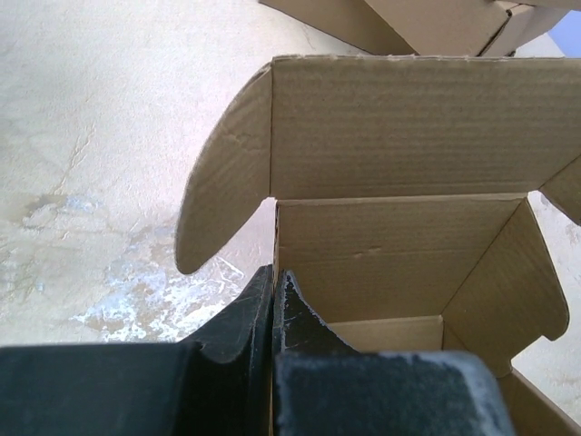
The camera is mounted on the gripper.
Q1. What depth does the camera see the spot at column 458, row 214 at in cm?
A1. around 13.6 cm

Q2. how far the spot at column 275, row 336 from the spot at column 237, row 214
(Unit: cm)
A2. around 4.5 cm

Q3. How far does the spot at column 275, row 336 lie from the point of view of this shot in cm?
A3. around 8.2 cm

Q4. Please verify whether the lens is less than 22 cm from the spot at column 237, row 214. Answer yes or no.
A4. yes

Q5. Taking the spot at column 352, row 123 as the closer one, how much farther is the spot at column 26, row 160 in cm?
A5. around 14.5 cm

Q6. So how far is the spot at column 458, row 214 from the spot at column 332, row 420 in cm?
A6. around 12.3 cm

Q7. Distance of the spot at column 332, row 420 from camera < 6 cm? Answer yes or no.
A7. yes

